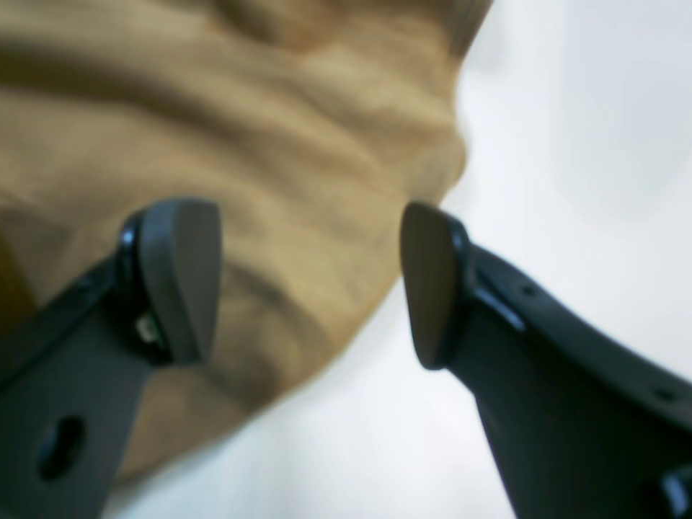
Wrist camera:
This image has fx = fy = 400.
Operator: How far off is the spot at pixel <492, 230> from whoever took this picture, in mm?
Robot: roughly 217 millimetres
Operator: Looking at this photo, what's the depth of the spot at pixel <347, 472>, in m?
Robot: roughly 0.166 metres
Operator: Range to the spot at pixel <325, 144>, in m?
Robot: roughly 0.197 metres
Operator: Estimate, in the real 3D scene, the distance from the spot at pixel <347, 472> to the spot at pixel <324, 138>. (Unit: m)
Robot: roughly 0.154 metres
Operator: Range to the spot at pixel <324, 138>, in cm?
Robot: roughly 19.8 centimetres
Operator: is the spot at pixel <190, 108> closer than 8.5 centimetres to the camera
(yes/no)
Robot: no
